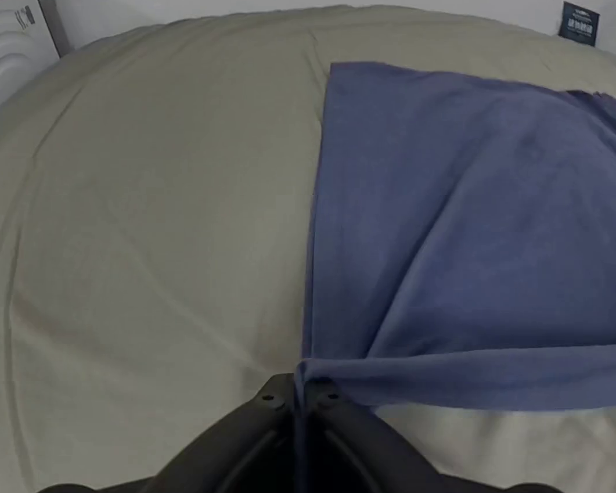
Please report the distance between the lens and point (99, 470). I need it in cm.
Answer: 14 cm
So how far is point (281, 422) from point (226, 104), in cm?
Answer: 38 cm
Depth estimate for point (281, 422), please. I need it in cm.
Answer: 8 cm
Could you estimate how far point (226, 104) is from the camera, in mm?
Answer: 378 mm
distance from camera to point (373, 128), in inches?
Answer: 12 in
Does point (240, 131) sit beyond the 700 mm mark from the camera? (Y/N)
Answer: N
